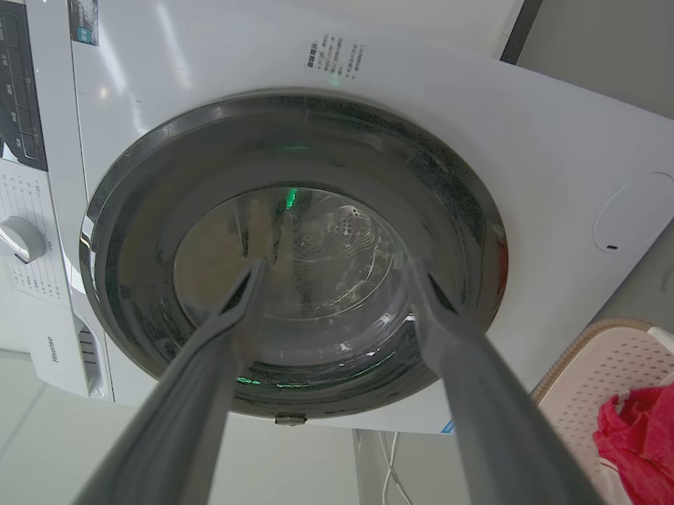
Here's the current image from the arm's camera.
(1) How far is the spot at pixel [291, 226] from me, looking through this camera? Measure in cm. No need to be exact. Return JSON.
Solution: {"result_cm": 44}
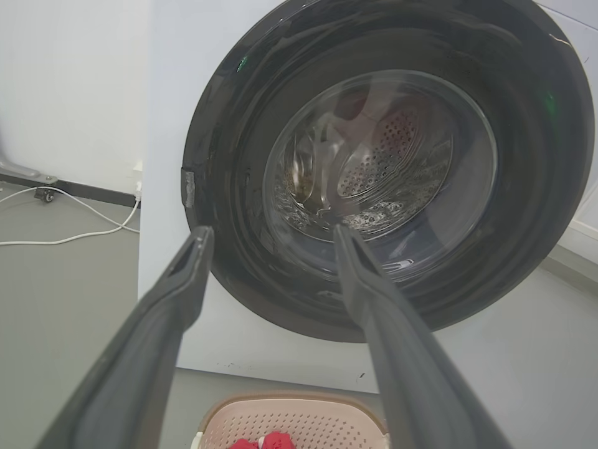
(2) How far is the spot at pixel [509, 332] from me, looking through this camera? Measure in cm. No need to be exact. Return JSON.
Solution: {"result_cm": 102}
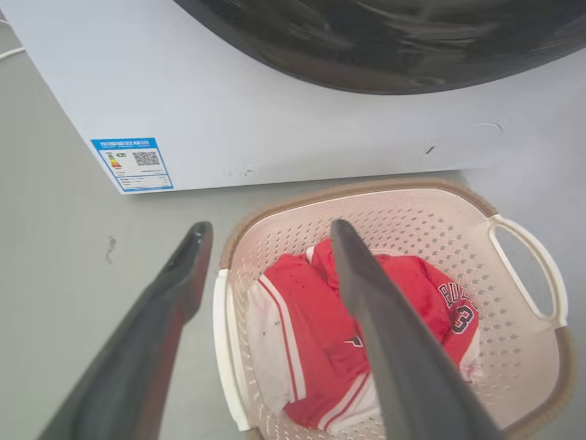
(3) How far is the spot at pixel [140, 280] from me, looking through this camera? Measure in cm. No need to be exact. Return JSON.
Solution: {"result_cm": 40}
